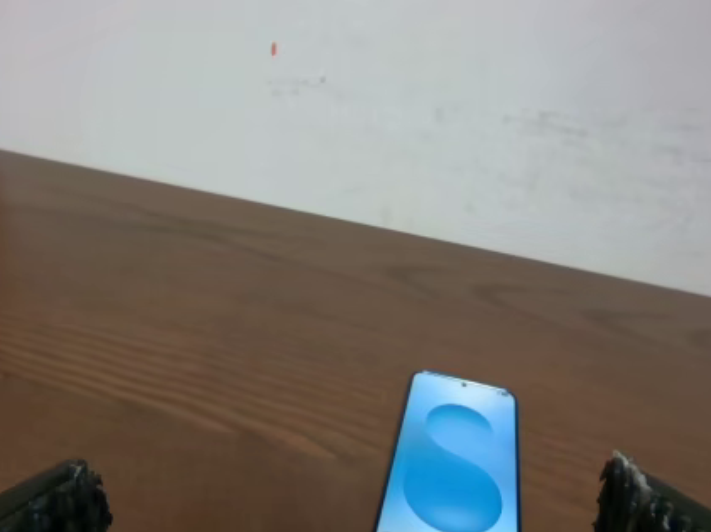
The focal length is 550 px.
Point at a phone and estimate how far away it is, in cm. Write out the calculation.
Pixel: (448, 521)
Edges: (391, 469), (519, 500)
Size in the image = sqrt((519 - 391)**2 + (500 - 469)**2) = 132 px
Actual size ~ 7.2 cm
Distance from the camera = focal length * actual size / size in the image = 550 * 7.2 / 132 = 30.0 cm
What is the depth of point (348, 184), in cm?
60.8
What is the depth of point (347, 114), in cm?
57.1
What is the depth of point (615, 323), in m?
0.511
